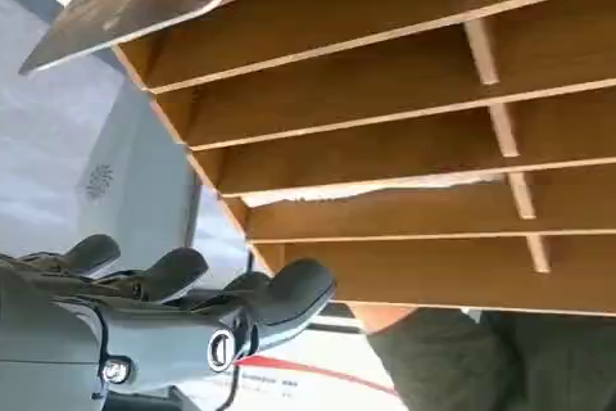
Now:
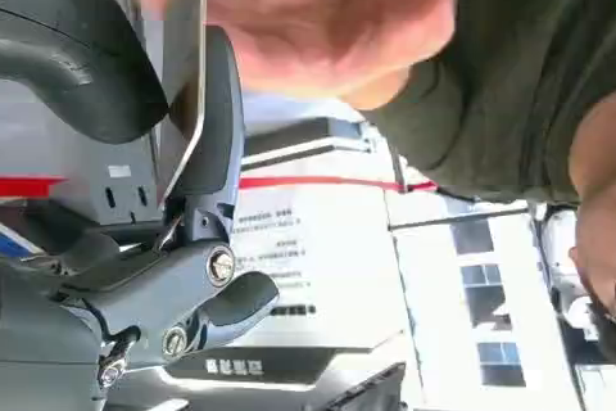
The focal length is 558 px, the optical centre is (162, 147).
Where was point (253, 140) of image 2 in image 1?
hidden
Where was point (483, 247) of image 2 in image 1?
out of view
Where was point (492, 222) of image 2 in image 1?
out of view
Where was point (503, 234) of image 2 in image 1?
out of view
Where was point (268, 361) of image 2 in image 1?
out of view
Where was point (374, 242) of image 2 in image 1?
out of view
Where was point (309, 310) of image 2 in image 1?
out of view
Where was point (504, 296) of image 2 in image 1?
out of view
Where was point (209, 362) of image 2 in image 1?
out of view
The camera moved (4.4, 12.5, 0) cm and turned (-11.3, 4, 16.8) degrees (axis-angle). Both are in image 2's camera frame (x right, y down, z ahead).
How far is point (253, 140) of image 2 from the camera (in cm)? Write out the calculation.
In image 1: hidden, so can't triangulate
Depth by eye ~ 585.6 cm
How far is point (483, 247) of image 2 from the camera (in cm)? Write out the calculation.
In image 1: out of view, so can't triangulate
Depth by eye ~ 504.2 cm
